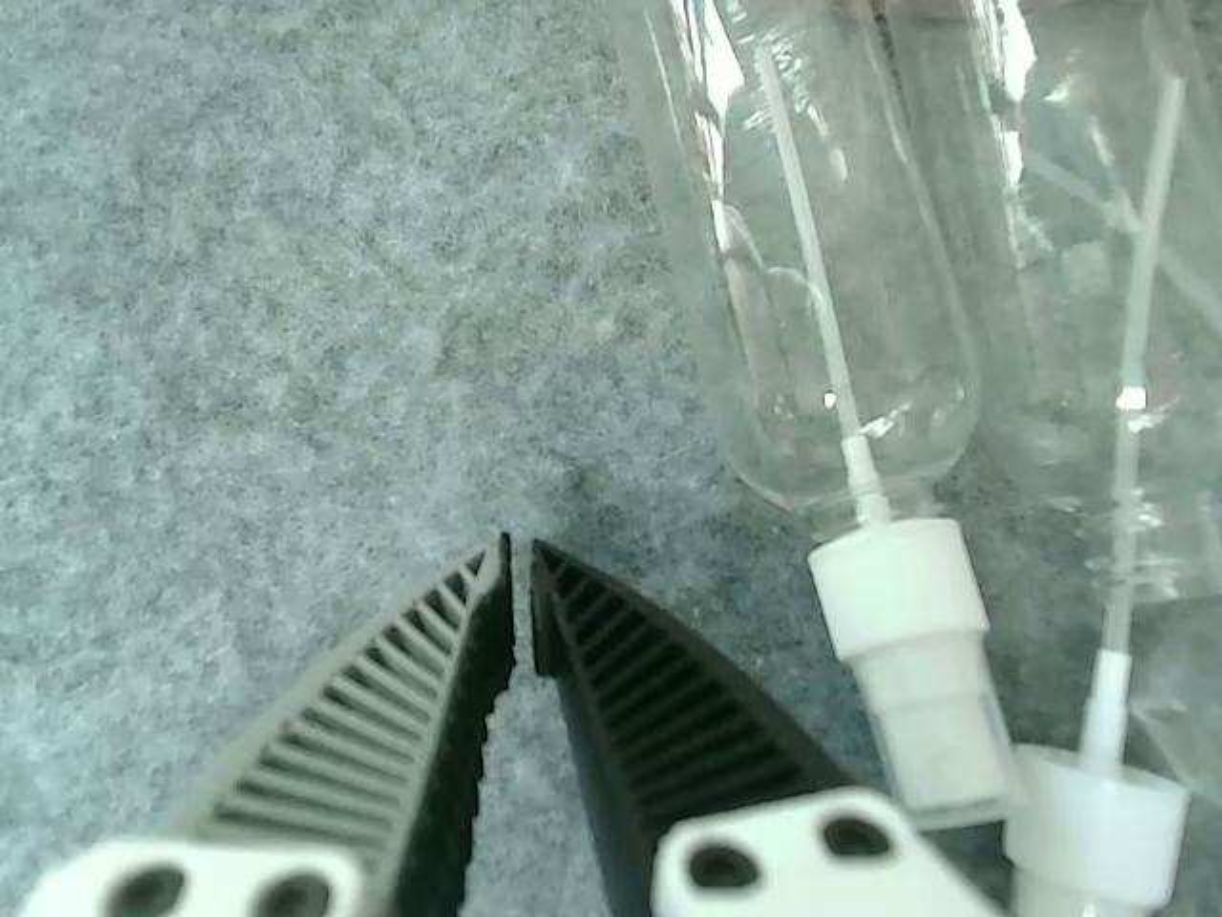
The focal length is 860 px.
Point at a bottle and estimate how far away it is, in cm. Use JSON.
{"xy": [812, 272], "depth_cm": 15.2}
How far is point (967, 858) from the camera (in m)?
0.150
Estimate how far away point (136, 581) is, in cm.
16.7
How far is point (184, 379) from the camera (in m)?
0.172
